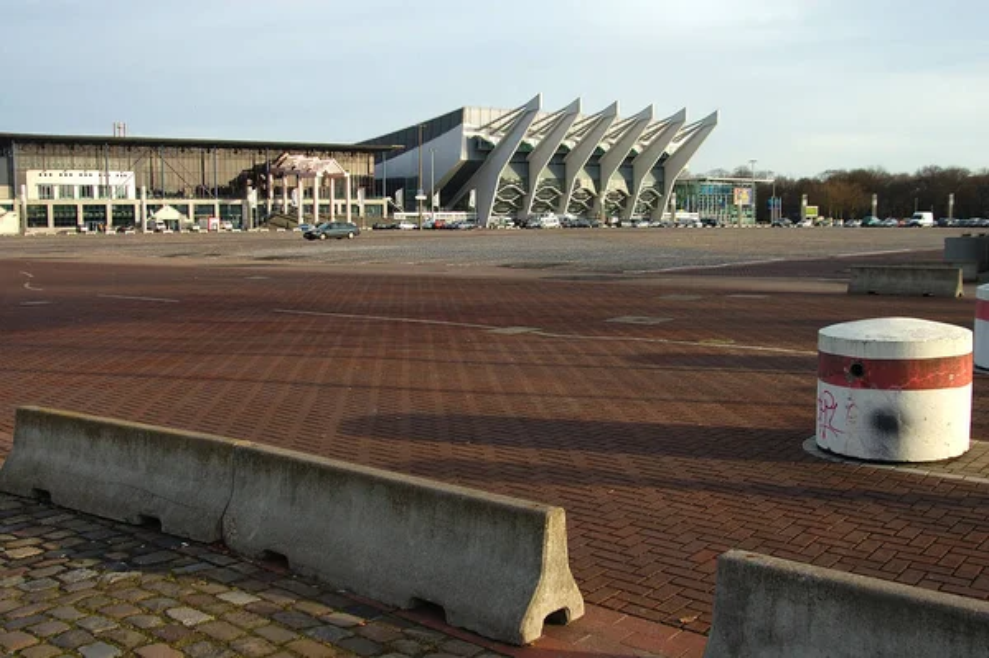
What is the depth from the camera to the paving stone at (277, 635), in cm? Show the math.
Edge pixels: (254, 630), (296, 636)
Real span across the view ≈ 18.8 cm
Span in the image = √((296 - 254)² + (636 - 630)²) = 42 px
Focal length ≈ 1050 px
Depth = focal length · real span / span in the image = 1050 · 18.8 / 42 = 470.0 cm
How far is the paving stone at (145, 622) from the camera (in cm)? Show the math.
Edge pixels: (125, 620), (163, 620)
Real span across the view ≈ 17.3 cm
Span in the image = 163 - 125 = 38 px
Depth = focal length · real span / span in the image = 1050 · 17.3 / 38 = 478.0 cm
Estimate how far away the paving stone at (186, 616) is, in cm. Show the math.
Edge pixels: (165, 612), (212, 618)
Real span across the view ≈ 22.1 cm
Span in the image = √((212 - 165)² + (618 - 612)²) = 47 px
Depth = focal length · real span / span in the image = 1050 · 22.1 / 47 = 493.7 cm
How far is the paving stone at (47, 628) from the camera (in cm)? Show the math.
Edge pixels: (35, 635), (65, 623)
Real span across the view ≈ 14.4 cm
Span in the image = √((65 - 35)² + (635 - 623)²) = 32 px
Depth = focal length · real span / span in the image = 1050 · 14.4 / 32 = 472.5 cm
